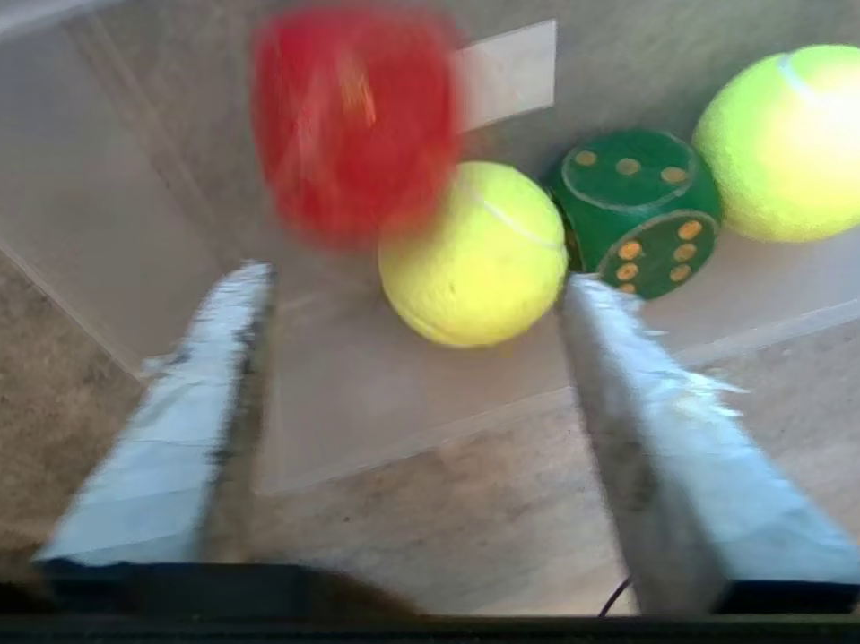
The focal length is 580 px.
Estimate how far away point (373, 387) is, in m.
0.230
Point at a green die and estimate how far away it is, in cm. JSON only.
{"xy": [630, 184], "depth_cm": 19.1}
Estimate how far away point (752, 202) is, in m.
0.189
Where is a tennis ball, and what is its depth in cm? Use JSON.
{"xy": [810, 131], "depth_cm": 17.4}
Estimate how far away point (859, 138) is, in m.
0.174
